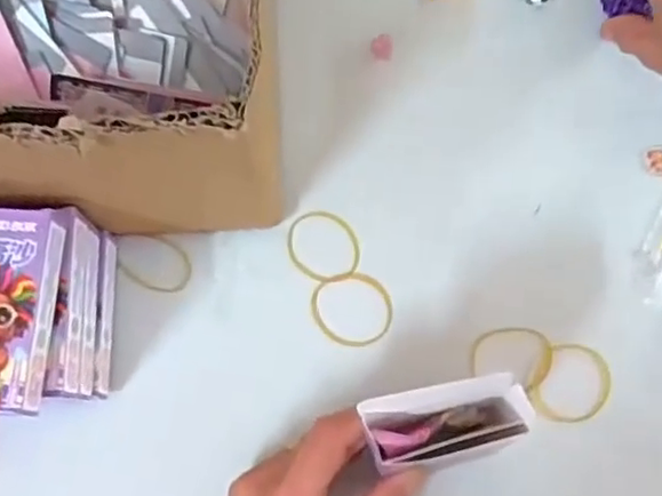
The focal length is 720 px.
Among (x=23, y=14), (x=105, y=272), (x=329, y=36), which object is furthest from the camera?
(x=329, y=36)

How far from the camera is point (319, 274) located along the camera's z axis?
0.412m

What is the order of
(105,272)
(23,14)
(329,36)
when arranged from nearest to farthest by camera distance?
(23,14) → (105,272) → (329,36)

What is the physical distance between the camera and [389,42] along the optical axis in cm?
44.3

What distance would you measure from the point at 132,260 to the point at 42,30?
13.2 cm

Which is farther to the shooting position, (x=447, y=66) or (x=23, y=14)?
(x=447, y=66)

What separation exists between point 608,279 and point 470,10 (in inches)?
7.38

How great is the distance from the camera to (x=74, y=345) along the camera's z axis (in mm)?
344

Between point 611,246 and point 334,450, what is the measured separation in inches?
8.22

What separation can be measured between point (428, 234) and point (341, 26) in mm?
139

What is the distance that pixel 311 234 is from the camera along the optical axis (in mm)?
417

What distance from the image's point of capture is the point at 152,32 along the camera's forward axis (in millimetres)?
369

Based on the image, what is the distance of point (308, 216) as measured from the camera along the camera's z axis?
0.421 m

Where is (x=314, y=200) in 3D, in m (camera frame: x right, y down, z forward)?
(-0.010, -0.028, 0.428)

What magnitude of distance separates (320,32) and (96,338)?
223mm

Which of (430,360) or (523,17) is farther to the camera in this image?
(523,17)

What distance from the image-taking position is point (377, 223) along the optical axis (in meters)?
0.433

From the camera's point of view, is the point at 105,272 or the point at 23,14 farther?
the point at 105,272

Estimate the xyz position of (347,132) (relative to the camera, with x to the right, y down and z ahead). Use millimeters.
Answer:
(10, -71, 439)

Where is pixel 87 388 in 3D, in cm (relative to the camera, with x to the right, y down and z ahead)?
(-12.3, 7.1, 36.2)

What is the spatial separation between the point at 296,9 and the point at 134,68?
0.117 meters

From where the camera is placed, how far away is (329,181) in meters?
0.433

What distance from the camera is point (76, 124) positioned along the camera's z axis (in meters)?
0.265
